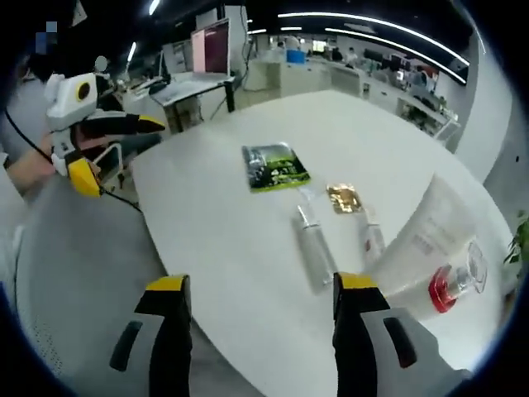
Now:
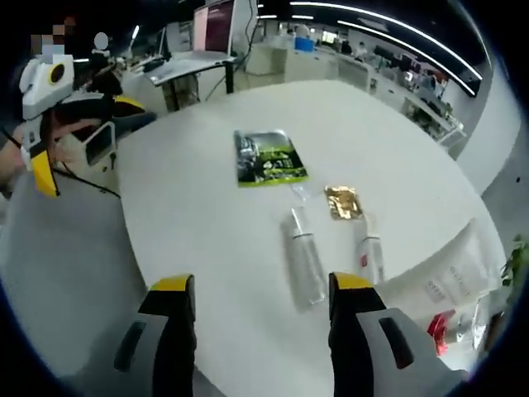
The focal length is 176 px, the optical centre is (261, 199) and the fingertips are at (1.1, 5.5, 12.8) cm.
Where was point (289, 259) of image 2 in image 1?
[301, 249]
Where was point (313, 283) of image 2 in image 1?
[323, 265]
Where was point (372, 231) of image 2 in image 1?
[372, 220]
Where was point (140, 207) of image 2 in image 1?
[160, 217]
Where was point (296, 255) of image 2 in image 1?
[306, 243]
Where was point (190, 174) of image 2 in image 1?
[205, 185]
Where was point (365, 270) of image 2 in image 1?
[369, 252]
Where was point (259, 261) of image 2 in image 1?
[274, 252]
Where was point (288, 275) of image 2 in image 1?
[301, 262]
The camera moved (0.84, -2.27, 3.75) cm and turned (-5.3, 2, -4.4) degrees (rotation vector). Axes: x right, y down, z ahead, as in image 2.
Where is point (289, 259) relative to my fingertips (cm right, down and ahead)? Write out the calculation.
In image 1: (301, 249)
Lens distortion: small
Corrected for the turn = (301, 249) rotated by (5.3, -2, 4.4) degrees = (291, 234)
Disparity in y = 234 - 259 = -25 px
Pixels from centre = 234 - 199 = 35 px
Depth = (focal length × move down - pixels from centre × move ahead) / disparity = (176 × (-2.27) - 35 × 3.75) / (-25) = (-399.52 - 131.25) / (-25) = -530.77 / (-25) = 21.2 cm
Right of the camera ≈ 3.5 cm
Down from the camera ≈ 7.6 cm
Offset = (right, down, depth) - fingertips = (3.5, 7.6, 21.2) - (1.1, 5.5, 12.8) = (2.4, 2.1, 8.4) cm
Is that point where the fingertips would close? no
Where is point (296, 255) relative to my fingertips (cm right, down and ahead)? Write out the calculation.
In image 1: (306, 243)
Lens distortion: small
Corrected for the turn = (306, 243) rotated by (5.3, -2, 4.4) degrees = (296, 229)
Disparity in y = 229 - 255 = -26 px
Pixels from centre = 229 - 199 = 30 px
Depth = (focal length × move down - pixels from centre × move ahead) / disparity = (176 × (-2.27) - 30 × 3.75) / (-26) = (-399.52 - 112.5) / (-26) = -512.02 / (-26) = 19.7 cm
Right of the camera ≈ 4.1 cm
Down from the camera ≈ 6.6 cm
Offset = (right, down, depth) - fingertips = (4.1, 6.6, 19.7) - (1.1, 5.5, 12.8) = (3.0, 1.1, 6.9) cm
Is that point where the fingertips would close? no
